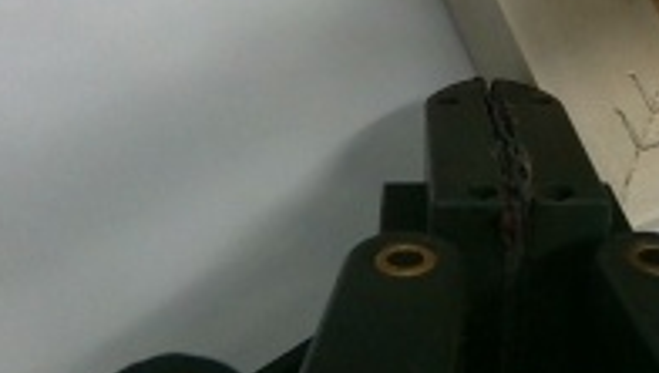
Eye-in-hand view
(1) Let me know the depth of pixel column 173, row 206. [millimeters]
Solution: 150 millimeters
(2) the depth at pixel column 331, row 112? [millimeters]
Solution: 155 millimeters
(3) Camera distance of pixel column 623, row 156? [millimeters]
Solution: 117 millimeters
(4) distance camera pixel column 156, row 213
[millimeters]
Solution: 150 millimeters
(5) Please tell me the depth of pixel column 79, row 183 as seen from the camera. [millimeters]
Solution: 152 millimeters
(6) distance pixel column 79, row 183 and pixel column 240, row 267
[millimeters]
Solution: 36 millimeters
